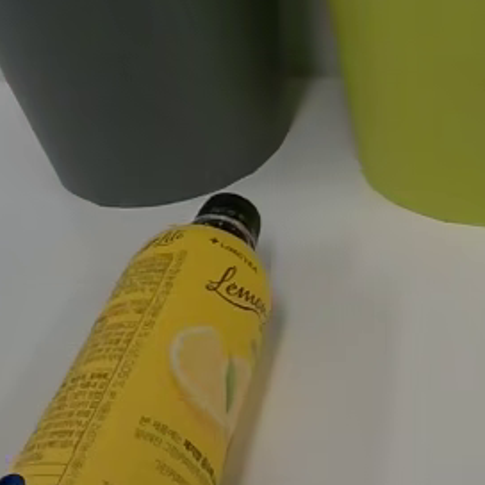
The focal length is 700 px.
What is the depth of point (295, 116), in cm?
48.0
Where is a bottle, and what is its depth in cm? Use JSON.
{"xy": [122, 484], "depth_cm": 20.0}
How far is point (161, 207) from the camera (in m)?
0.418
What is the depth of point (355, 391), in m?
0.290
